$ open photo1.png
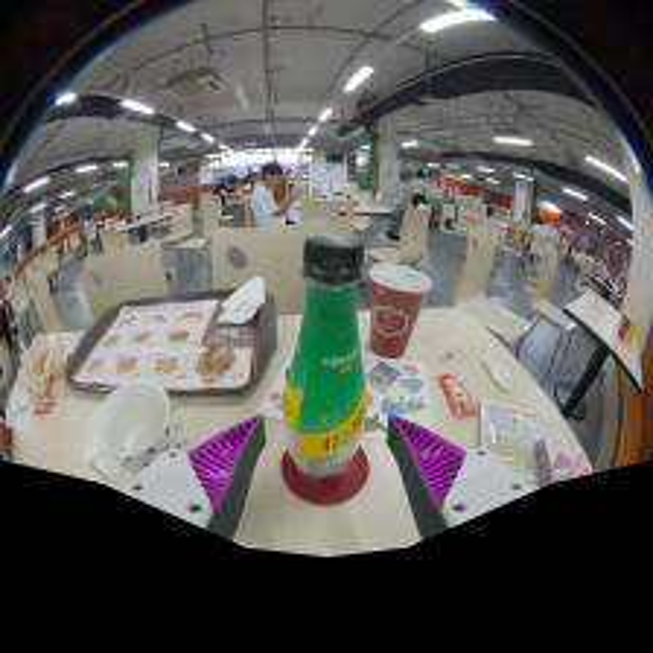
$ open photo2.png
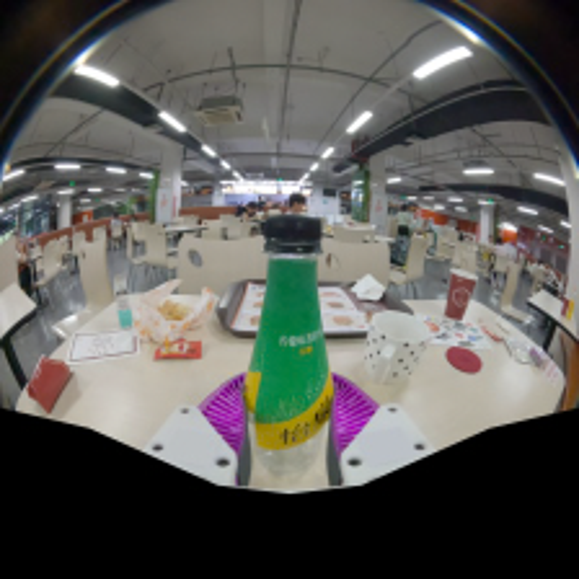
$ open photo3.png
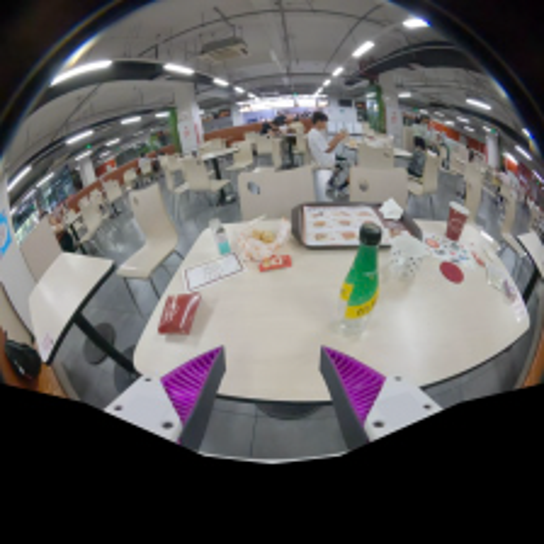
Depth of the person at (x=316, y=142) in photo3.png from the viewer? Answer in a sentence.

By my estimate, the person at (x=316, y=142) in photo3.png is 211.5 cm from the camera.

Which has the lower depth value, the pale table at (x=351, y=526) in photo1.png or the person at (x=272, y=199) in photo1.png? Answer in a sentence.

Between the pale table at (x=351, y=526) in photo1.png and the person at (x=272, y=199) in photo1.png, the one more in the foreground is the pale table.

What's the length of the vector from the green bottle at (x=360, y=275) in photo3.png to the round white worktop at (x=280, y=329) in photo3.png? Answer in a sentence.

A straight line from the green bottle at (x=360, y=275) in photo3.png to the round white worktop at (x=280, y=329) in photo3.png would be 19.3 cm long.

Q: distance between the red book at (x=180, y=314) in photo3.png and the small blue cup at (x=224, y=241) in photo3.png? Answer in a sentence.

The 3D distance between the red book at (x=180, y=314) in photo3.png and the small blue cup at (x=224, y=241) in photo3.png comes to 25.8 cm.

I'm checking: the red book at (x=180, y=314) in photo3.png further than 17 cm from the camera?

Yes.

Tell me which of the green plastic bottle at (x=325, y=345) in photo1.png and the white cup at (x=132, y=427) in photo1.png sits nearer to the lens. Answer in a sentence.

Between the white cup at (x=132, y=427) in photo1.png and the green plastic bottle at (x=325, y=345) in photo1.png, the nearer to the camera turns out to be the green plastic bottle.

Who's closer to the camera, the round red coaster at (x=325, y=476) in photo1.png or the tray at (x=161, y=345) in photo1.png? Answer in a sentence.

In the depth comparison of the round red coaster at (x=325, y=476) in photo1.png and the tray at (x=161, y=345) in photo1.png, the closer one is the round red coaster.

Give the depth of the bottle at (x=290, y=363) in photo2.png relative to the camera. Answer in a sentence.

Measured from the camera, the bottle at (x=290, y=363) in photo2.png is 9.6 cm away.

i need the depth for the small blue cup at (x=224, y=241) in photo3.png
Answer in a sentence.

The distance from the camera to the small blue cup at (x=224, y=241) in photo3.png is 58.8 cm.

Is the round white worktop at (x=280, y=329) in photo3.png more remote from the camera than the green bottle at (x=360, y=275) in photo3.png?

Yes.

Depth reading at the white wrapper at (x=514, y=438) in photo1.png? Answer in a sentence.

The distance between the lens and the white wrapper at (x=514, y=438) in photo1.png is 23.8 cm.

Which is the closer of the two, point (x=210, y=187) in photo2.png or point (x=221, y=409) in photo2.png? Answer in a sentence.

Depth-wise, of point (x=210, y=187) in photo2.png and point (x=221, y=409) in photo2.png, the nearer is point (x=221, y=409) in photo2.png.

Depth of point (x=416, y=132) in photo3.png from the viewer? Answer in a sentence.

The camera is separated from point (x=416, y=132) in photo3.png by 370.9 cm.

